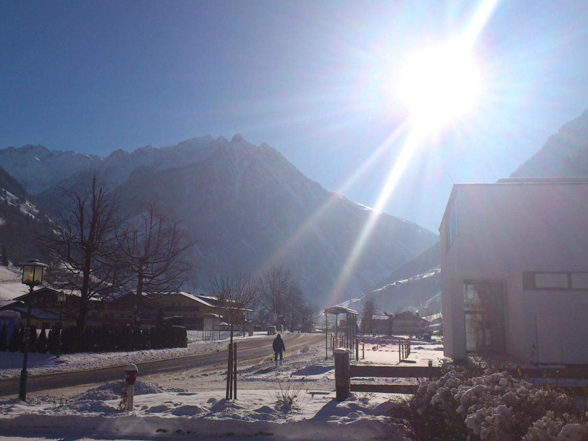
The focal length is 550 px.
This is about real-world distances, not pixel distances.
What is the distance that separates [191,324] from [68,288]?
35724 mm

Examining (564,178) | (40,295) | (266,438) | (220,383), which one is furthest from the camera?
(40,295)

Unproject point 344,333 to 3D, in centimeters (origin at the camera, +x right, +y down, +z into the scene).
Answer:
(466, 1060, 5199)

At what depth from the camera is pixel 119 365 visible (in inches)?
1047

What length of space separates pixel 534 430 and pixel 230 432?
5.50m

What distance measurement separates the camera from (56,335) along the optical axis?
26.5 m

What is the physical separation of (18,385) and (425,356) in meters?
24.6

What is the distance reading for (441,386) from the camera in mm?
8578

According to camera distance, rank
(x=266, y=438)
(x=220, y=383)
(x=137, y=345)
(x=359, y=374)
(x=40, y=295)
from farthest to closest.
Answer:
(x=40, y=295) > (x=137, y=345) > (x=220, y=383) > (x=359, y=374) > (x=266, y=438)

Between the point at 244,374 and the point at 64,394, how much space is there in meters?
9.39

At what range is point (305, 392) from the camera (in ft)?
45.0

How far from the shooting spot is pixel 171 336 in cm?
3858

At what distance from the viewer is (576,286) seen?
24032mm

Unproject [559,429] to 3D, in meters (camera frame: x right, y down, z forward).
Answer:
(2.59, 2.04, 5.56)

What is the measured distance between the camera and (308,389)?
618 inches

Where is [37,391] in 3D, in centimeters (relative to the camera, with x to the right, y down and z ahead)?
(-776, 519, 1627)

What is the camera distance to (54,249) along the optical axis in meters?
31.0

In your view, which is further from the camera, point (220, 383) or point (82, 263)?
point (82, 263)

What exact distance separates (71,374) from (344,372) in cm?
1479

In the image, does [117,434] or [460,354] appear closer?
[117,434]

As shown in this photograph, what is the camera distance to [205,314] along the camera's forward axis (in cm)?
6635

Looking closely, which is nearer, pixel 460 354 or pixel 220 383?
pixel 220 383

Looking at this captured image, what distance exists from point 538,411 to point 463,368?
11.2ft
